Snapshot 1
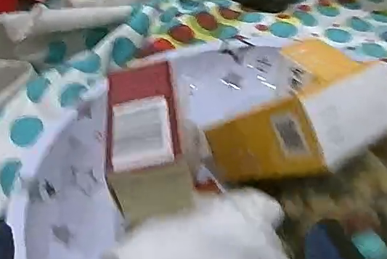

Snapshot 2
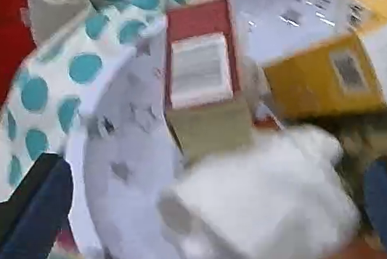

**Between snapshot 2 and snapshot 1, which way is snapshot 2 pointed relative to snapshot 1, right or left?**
Left

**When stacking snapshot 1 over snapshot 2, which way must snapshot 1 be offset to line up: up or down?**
Up

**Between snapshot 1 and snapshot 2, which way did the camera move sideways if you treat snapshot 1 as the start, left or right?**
Left

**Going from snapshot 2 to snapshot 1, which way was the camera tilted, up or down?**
Up

